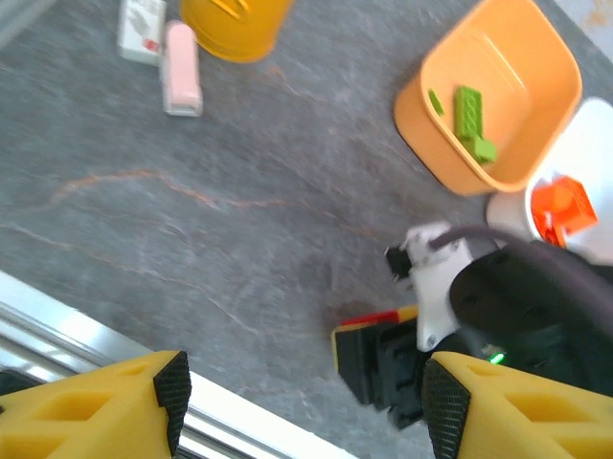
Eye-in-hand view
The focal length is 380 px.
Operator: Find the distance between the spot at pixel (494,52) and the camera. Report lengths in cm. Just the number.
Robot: 48.9
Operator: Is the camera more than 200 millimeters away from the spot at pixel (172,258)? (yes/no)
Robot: Yes
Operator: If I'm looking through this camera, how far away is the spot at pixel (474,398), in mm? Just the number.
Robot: 68
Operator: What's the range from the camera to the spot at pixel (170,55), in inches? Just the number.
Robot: 11.5
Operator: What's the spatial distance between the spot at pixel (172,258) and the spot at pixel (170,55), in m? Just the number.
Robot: 0.159
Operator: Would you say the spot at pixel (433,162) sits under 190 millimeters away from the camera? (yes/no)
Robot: No
